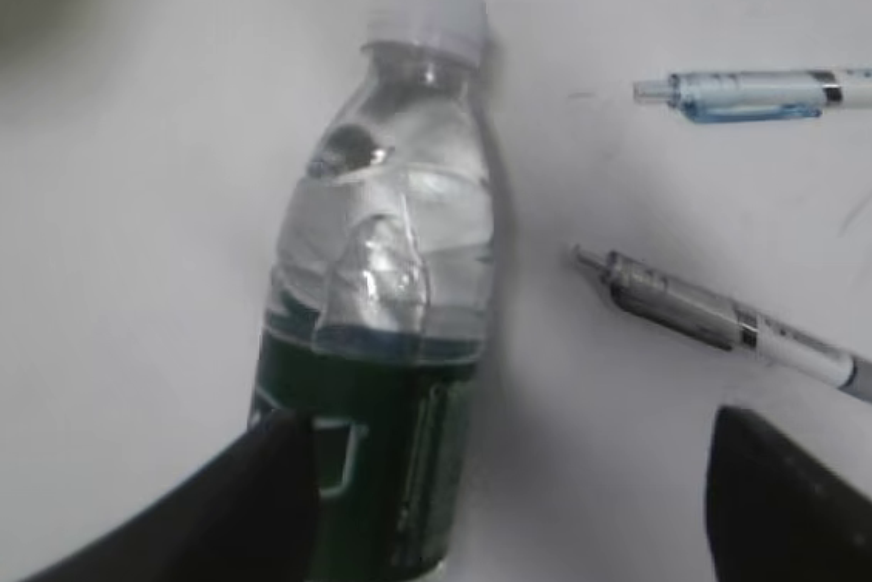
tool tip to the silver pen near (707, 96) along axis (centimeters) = 14.0
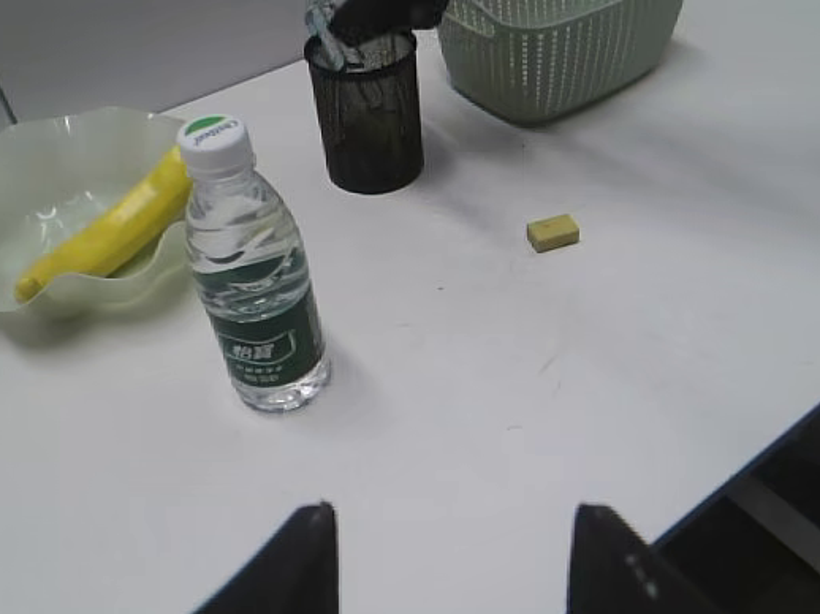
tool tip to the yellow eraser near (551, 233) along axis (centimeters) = 42.8
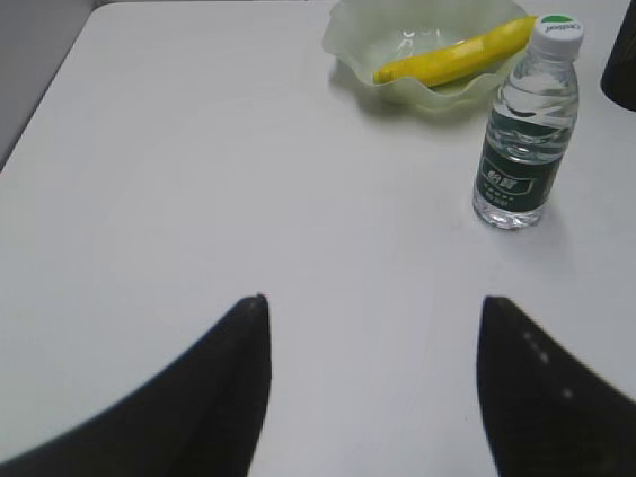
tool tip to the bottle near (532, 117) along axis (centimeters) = 25.7
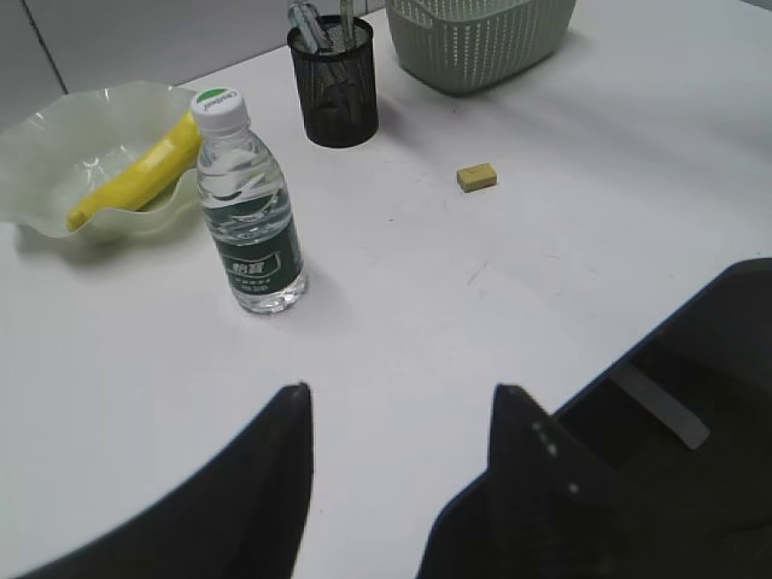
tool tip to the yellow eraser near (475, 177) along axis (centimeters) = 42.8
